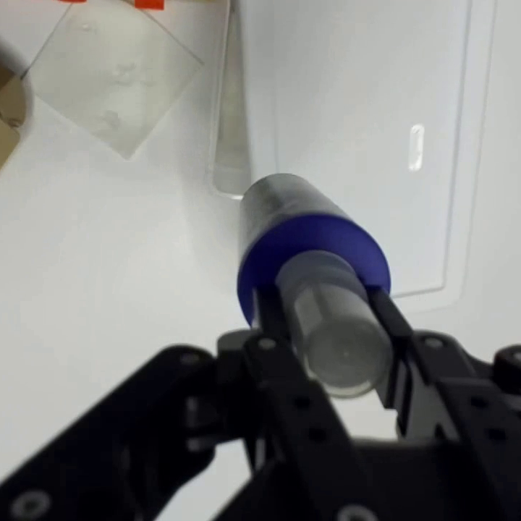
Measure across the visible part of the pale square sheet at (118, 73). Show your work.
Actual span ≈ 12.4 cm
Opposite edges: (56, 29), (168, 109)
Span in the image = √((168 - 56)² + (109 - 29)²) = 138 px
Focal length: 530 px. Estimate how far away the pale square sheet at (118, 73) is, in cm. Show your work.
Distance from the camera = focal length · actual span / span in the image = 530 · 12.4 / 138 = 47.6 cm
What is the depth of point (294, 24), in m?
0.390
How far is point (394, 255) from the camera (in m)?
0.490
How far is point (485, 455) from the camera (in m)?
0.083
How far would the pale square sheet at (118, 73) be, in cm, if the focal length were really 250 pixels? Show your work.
Distance from the camera = focal length · actual span / span in the image = 250 · 12.4 / 138 = 22.5 cm
